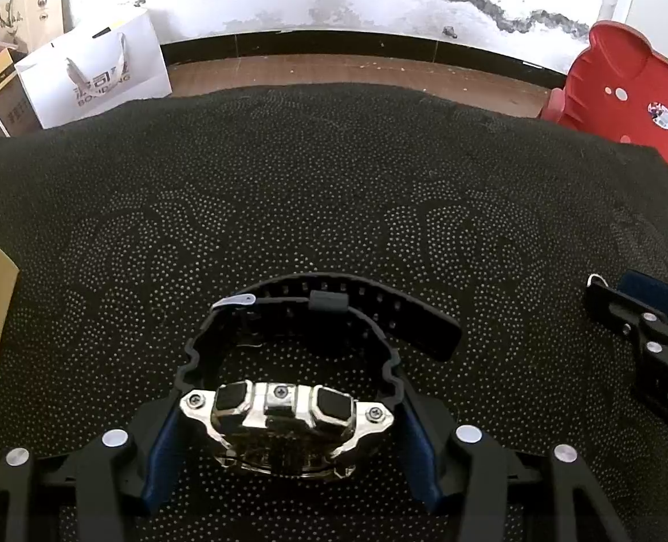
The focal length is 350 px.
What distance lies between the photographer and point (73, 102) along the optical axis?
0.729 meters

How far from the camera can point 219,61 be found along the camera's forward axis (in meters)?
1.135

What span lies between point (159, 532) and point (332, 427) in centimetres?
8.0

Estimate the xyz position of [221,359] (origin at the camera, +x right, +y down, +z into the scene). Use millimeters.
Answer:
(-39, 32, 117)

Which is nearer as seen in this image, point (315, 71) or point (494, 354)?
point (494, 354)

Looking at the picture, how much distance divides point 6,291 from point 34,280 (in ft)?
0.057

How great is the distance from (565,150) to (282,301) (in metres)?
0.257

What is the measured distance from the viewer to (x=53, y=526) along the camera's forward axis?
43mm

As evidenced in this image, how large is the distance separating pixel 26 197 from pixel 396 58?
1417mm

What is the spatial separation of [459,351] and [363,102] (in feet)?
0.571

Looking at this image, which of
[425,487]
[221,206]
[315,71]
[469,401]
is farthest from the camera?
[315,71]

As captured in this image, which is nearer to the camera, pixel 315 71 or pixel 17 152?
pixel 17 152

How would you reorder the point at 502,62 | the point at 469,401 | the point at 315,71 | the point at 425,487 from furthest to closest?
the point at 502,62
the point at 315,71
the point at 469,401
the point at 425,487

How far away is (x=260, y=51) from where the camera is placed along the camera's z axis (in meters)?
1.147

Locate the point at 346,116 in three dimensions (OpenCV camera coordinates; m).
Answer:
(0.010, -0.099, 0.210)

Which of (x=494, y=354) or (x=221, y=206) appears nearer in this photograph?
(x=494, y=354)

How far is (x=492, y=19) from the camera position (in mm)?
1060

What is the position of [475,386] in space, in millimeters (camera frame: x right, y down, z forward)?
(57, 44, 125)

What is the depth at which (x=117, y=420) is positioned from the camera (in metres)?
0.104

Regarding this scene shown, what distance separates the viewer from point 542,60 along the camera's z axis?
1192 mm

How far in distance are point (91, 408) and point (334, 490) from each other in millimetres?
97

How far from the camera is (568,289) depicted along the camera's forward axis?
0.505ft

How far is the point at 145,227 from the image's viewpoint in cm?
15.2
